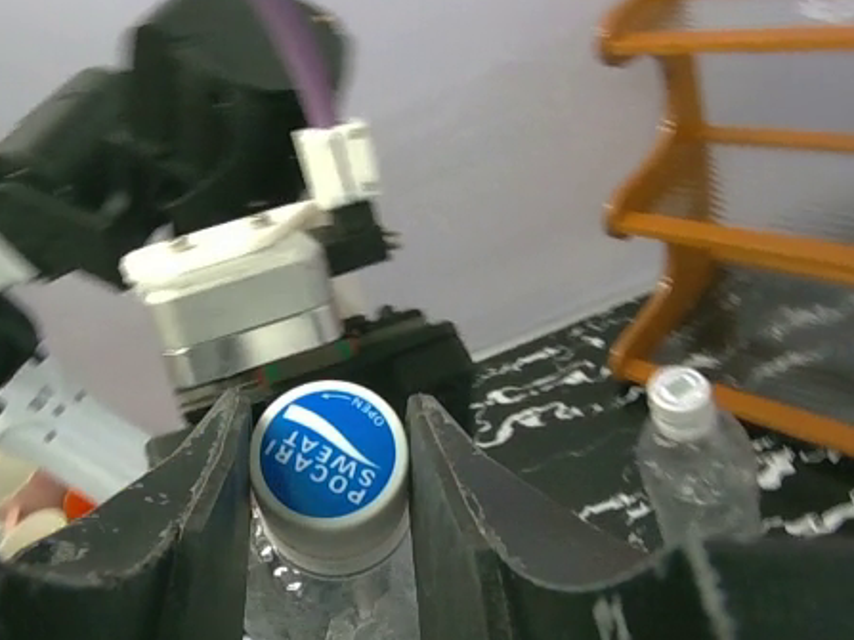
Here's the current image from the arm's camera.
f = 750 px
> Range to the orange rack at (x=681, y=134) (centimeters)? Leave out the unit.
62.6
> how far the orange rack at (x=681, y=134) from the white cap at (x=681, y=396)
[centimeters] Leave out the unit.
32.2
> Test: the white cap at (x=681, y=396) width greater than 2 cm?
Yes
